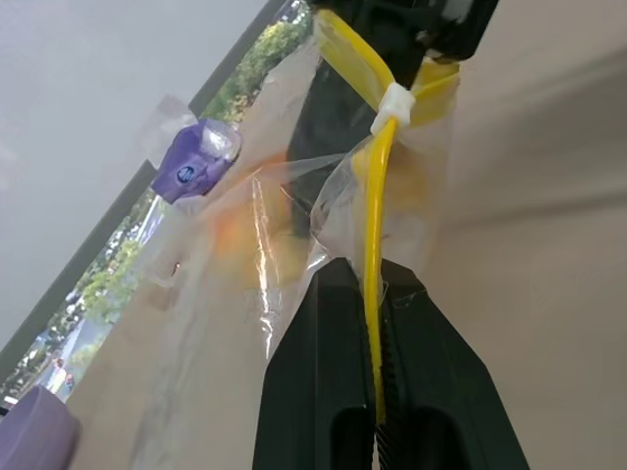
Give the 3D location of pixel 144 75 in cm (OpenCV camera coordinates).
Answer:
(-32.4, -30.8, 84.8)

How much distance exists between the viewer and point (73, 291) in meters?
0.775

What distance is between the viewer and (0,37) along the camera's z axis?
0.701 m

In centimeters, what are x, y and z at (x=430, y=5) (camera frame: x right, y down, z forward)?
(3.5, -7.0, 13.2)

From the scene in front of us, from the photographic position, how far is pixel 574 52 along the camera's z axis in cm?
23.7

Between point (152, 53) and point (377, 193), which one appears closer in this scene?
point (377, 193)

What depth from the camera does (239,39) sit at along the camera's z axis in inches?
38.74

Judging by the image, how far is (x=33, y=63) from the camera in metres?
0.732

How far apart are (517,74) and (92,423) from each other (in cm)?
48.2

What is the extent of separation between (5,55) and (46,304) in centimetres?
41.4

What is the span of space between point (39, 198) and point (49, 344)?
0.248m

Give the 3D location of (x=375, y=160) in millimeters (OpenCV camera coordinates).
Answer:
(12, -15, 87)

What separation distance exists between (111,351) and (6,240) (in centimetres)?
33.7

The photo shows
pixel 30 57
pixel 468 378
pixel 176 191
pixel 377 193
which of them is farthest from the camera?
pixel 30 57

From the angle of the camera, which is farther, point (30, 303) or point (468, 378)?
point (30, 303)

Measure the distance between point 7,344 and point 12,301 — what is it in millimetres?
69

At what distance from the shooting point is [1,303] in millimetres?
705

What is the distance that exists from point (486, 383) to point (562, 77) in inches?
8.92

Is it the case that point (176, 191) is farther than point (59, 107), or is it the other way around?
point (59, 107)

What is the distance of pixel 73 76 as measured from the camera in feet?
2.523

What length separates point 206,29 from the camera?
93.2 cm

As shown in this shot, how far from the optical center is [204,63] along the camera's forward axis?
93.1cm

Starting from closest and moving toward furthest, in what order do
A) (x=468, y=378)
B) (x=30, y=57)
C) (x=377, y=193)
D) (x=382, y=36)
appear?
1. (x=468, y=378)
2. (x=377, y=193)
3. (x=382, y=36)
4. (x=30, y=57)
